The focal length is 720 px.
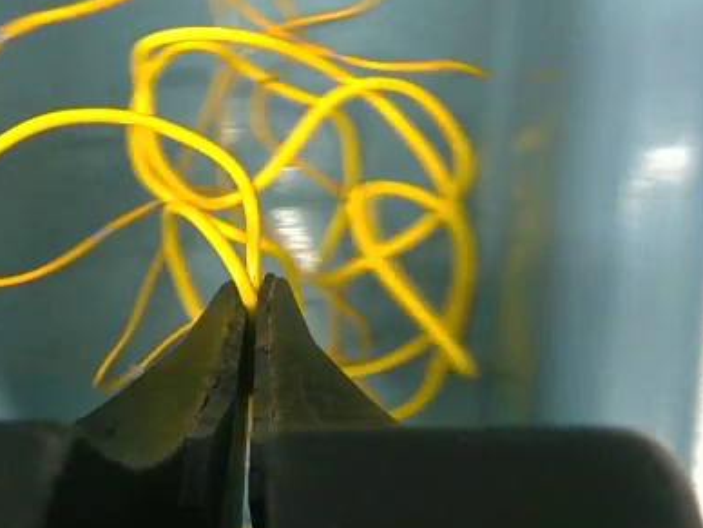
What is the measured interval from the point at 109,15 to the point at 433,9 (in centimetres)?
8.5

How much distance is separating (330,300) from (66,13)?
0.326ft

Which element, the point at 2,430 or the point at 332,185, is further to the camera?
the point at 332,185

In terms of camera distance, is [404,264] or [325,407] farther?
[404,264]

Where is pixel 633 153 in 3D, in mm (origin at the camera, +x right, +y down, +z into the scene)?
(42, -17, 111)

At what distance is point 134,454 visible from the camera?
0.221 feet

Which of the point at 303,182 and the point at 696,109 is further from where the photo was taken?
the point at 303,182

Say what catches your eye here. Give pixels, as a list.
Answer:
- curly yellow cable (296, 126)

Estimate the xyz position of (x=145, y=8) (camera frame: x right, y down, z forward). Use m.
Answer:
(-0.056, -0.070, 0.187)

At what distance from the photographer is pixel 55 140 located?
172mm

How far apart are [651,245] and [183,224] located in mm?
120

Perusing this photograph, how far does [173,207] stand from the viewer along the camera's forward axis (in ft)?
0.601

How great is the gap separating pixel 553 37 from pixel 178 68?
0.346 ft

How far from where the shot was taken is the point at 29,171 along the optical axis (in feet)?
0.551

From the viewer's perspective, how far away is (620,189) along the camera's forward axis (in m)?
0.111

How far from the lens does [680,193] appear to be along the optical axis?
0.110 metres

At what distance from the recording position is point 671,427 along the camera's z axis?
0.371 ft

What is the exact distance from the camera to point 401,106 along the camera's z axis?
0.616ft
